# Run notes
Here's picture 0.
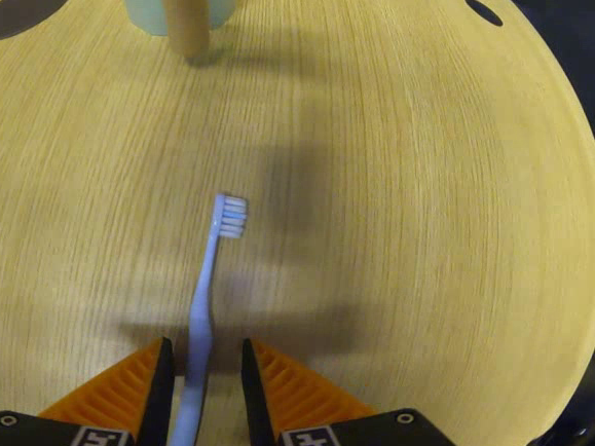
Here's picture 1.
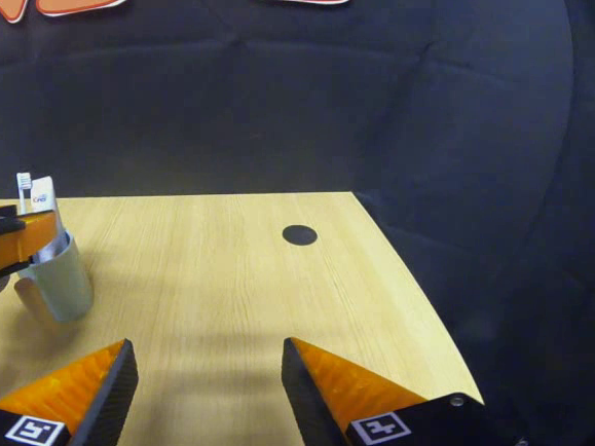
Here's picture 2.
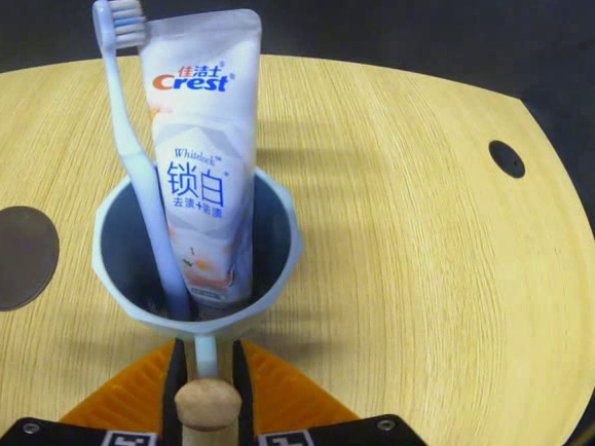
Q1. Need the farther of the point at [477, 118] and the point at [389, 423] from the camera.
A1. It would be the point at [477, 118].

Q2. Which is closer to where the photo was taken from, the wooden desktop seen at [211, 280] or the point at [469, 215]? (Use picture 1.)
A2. The closer one is the wooden desktop seen at [211, 280].

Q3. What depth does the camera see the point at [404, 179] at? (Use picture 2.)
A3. About 26.6 cm from the camera.

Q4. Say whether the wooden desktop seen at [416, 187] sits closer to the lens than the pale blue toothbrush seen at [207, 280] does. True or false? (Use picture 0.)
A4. false

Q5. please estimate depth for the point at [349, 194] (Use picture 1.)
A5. That's 62.4 cm.

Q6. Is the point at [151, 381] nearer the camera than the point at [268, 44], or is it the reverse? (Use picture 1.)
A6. I'd say the point at [151, 381].

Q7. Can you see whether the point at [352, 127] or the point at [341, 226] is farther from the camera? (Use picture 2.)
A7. That's the point at [352, 127].

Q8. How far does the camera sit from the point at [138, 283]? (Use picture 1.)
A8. About 36.1 cm.

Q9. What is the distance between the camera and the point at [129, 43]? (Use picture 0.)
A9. The camera is 15.9 cm from the point at [129, 43].

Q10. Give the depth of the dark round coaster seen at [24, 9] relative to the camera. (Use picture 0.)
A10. That's 14.4 cm.

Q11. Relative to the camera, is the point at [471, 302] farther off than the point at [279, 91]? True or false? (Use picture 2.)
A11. false

